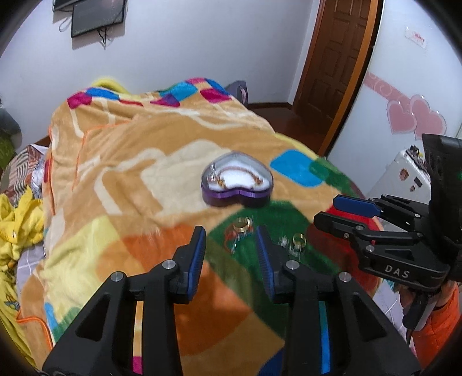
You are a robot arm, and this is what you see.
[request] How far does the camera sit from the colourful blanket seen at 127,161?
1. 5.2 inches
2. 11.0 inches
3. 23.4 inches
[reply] 2. 11.0 inches
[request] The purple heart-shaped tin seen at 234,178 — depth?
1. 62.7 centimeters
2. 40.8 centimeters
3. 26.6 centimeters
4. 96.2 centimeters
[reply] 3. 26.6 centimeters
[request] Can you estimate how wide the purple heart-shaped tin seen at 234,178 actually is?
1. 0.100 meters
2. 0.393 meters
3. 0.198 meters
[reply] 1. 0.100 meters
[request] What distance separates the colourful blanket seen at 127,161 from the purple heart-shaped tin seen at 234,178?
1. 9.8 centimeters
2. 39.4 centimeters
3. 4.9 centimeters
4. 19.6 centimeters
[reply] 4. 19.6 centimeters
